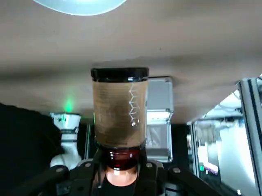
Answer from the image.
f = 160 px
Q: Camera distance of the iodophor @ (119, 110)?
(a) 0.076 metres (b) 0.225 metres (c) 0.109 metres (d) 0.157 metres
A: c
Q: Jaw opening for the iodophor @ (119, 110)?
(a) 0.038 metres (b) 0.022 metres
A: a
